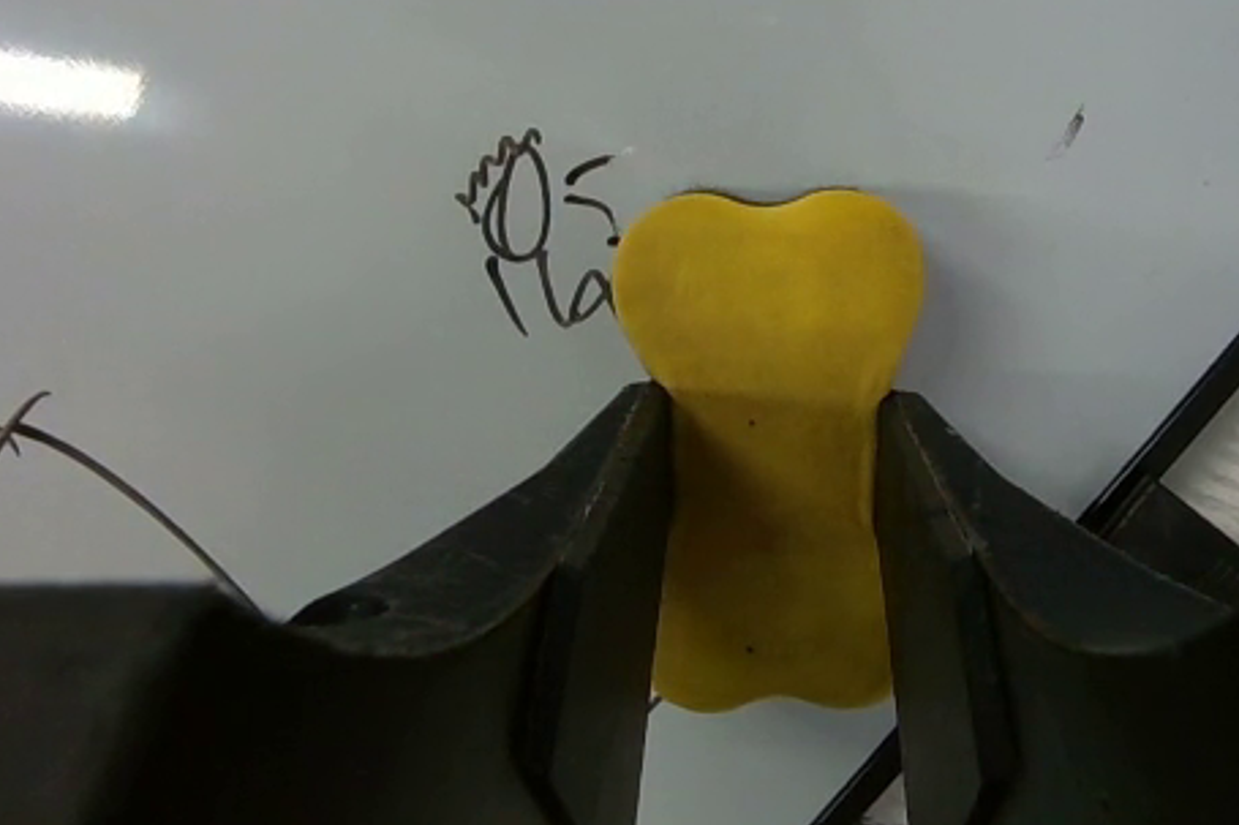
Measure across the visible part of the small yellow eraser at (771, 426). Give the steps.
Real size ~ 6.3 cm
Opposite edges: (767, 206), (777, 693)
Apparent size = sqrt((777 - 767)**2 + (693 - 206)**2) = 487 px
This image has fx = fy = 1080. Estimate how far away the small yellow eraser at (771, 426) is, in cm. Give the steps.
Distance from the camera = focal length * real size / apparent size = 1080 * 6.3 / 487 = 14.0 cm
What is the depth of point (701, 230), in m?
0.13
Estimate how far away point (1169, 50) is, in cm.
15.1
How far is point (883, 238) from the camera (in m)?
0.13
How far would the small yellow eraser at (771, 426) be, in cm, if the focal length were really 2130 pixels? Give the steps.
Distance from the camera = focal length * real size / apparent size = 2130 * 6.3 / 487 = 27.6 cm
